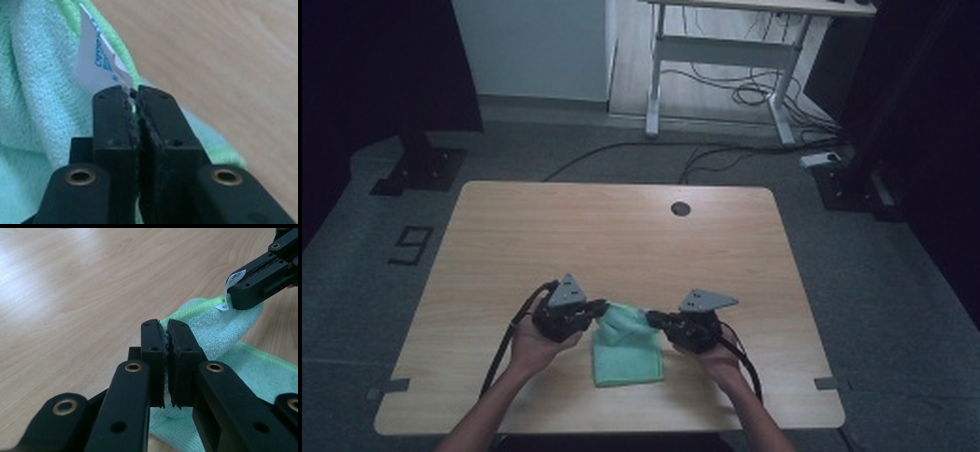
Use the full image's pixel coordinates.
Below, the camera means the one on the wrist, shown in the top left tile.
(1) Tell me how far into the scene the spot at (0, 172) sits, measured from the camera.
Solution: 6.7 inches.
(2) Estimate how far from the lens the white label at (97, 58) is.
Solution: 3.9 inches.
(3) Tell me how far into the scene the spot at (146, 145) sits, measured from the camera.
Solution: 3.4 inches.
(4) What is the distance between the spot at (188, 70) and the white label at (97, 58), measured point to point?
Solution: 5.1 inches.
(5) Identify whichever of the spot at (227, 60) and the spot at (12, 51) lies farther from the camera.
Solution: The spot at (227, 60).
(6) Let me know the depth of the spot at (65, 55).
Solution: 4.7 inches.
